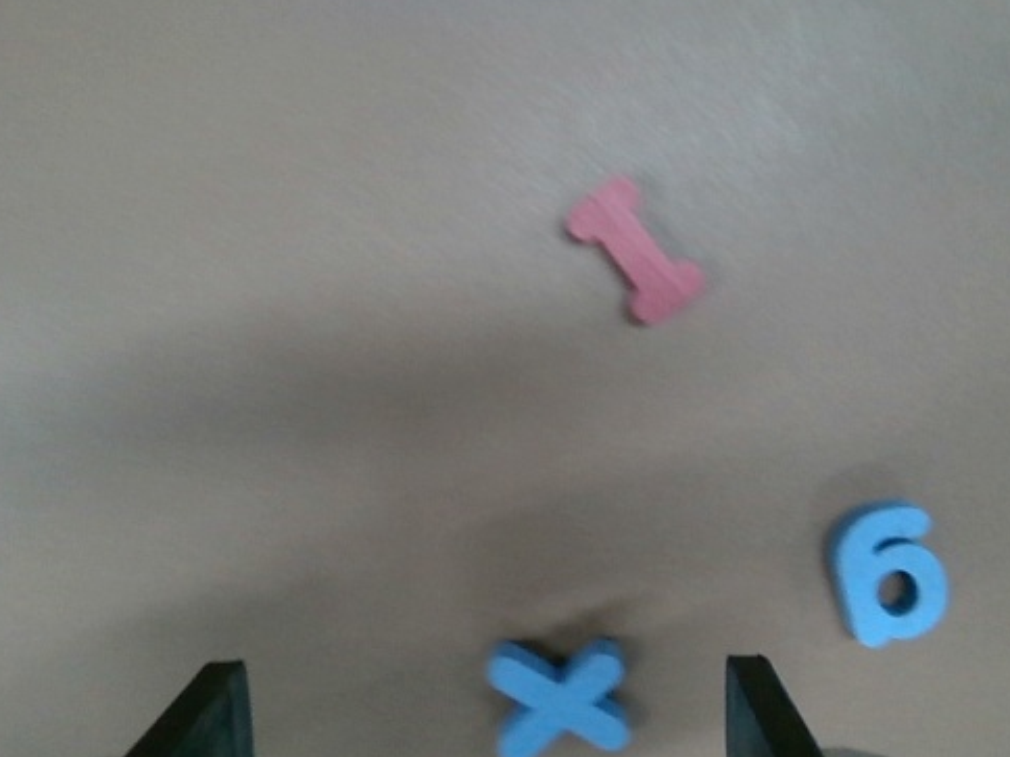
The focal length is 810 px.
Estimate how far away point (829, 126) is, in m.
0.18
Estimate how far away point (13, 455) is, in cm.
19.1
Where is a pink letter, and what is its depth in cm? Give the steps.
Location: (637, 251)
Opposite edges: (590, 195), (679, 310)
Size in the image = sqrt((679 - 590)^2 + (310 - 195)^2) = 145 px
Actual size: about 3.2 cm
Distance = focal length * actual size / size in the image = 810 * 3.2 / 145 = 17.9 cm
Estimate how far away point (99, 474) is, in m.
0.19
